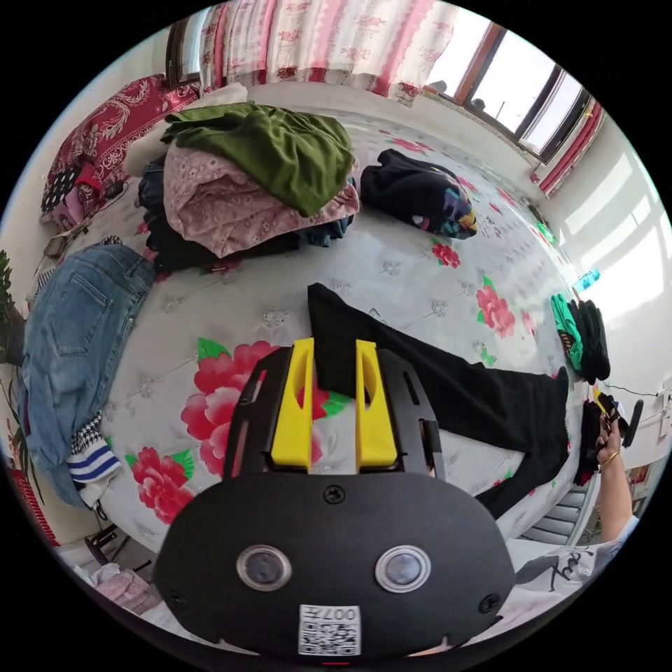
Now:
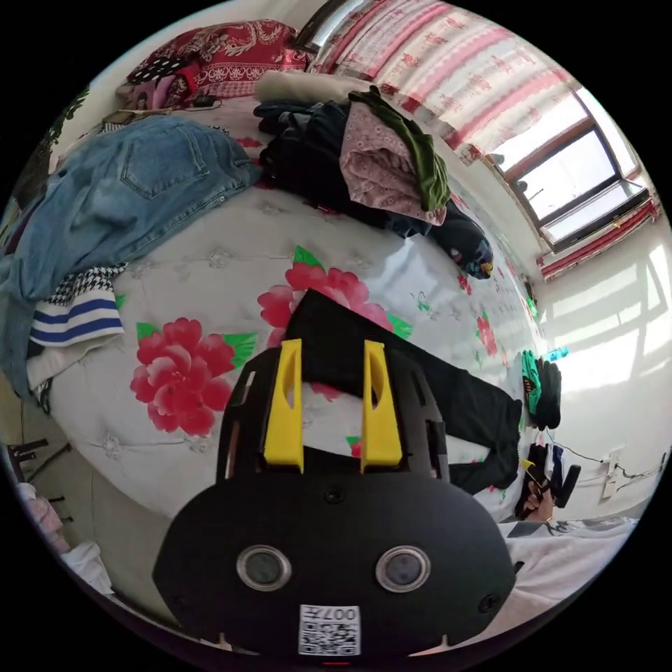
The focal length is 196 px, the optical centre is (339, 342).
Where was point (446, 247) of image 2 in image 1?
[406, 217]
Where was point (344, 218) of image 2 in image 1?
[246, 264]
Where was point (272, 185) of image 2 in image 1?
[169, 271]
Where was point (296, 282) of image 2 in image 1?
[205, 385]
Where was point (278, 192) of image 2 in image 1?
[176, 276]
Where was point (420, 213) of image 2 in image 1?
[312, 218]
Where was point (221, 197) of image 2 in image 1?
[129, 320]
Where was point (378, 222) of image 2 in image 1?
[289, 245]
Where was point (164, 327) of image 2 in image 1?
[139, 456]
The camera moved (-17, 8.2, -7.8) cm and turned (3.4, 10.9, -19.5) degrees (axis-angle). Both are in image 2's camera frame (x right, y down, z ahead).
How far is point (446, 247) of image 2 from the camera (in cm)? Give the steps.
Same point in image 1: (406, 217)
Lens distortion: too large to triangulate
Estimated depth ≈ 51.0 cm
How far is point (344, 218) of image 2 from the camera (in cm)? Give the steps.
Same point in image 1: (246, 264)
Lens distortion: too large to triangulate
Estimated depth ≈ 35.3 cm
